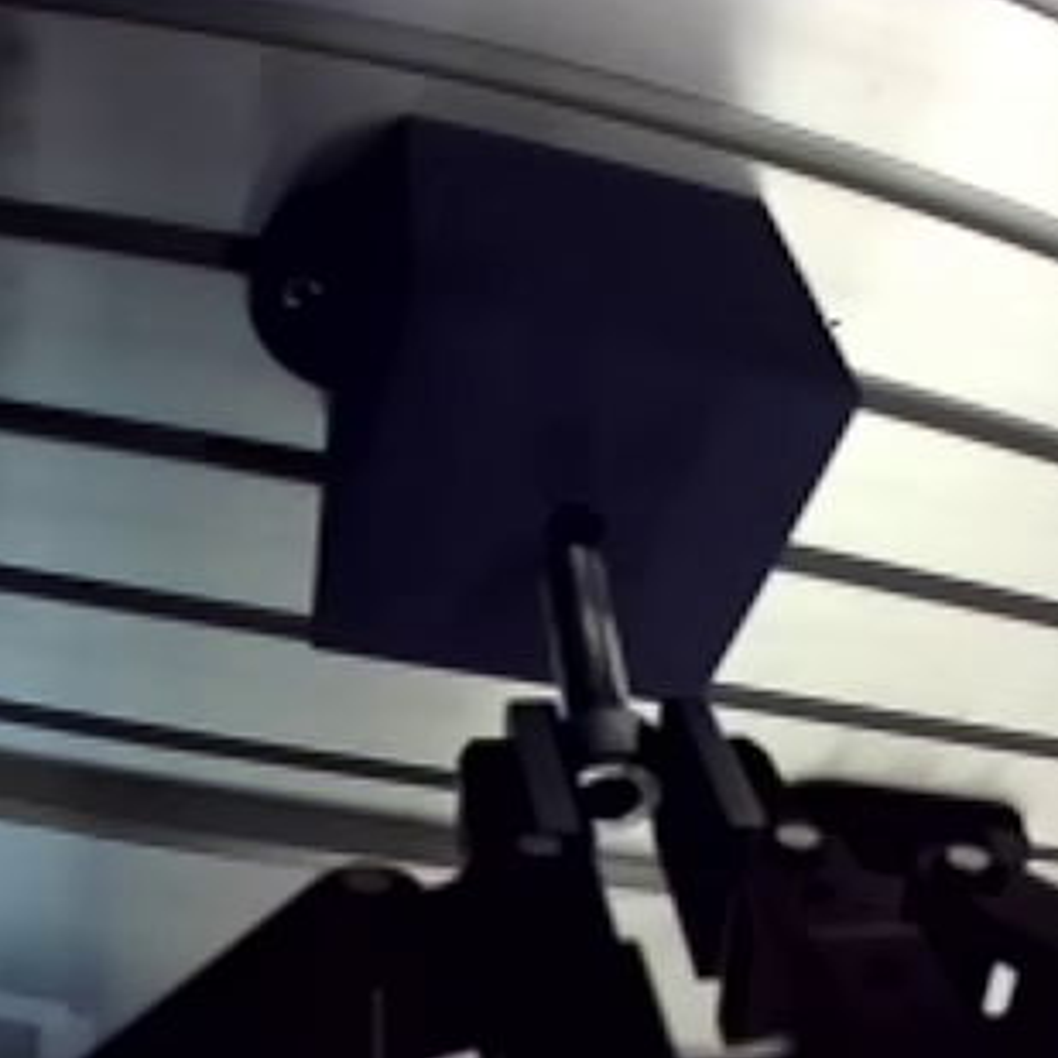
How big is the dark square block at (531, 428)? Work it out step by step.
Physical size ≈ 9.7 cm
Edges: (483, 671), (585, 157)
Apparent size = sqrt((585 - 483)^2 + (671 - 157)^2) = 524 px
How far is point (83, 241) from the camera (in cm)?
25.4
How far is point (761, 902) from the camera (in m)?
0.128
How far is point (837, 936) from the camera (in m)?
0.111
